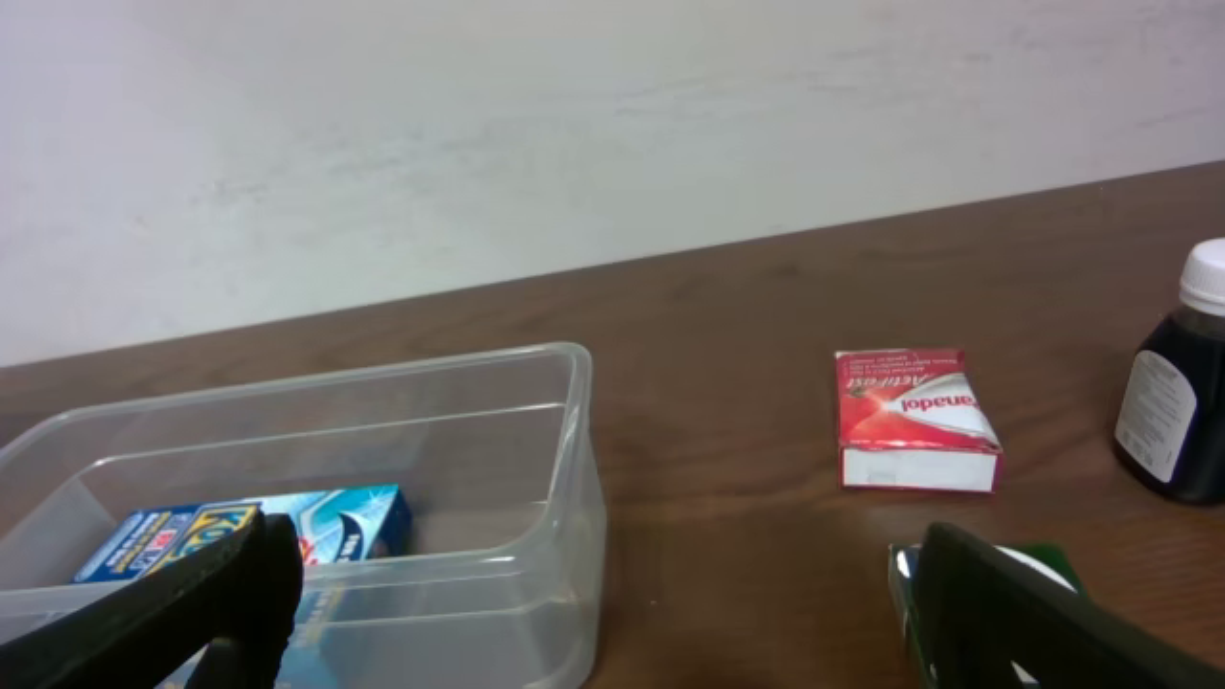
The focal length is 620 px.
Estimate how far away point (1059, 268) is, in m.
0.458
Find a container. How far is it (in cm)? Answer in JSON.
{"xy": [469, 613], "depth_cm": 21.0}
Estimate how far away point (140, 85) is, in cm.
54.6
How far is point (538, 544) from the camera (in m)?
0.199
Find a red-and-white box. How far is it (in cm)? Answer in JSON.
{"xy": [915, 437], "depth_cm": 29.4}
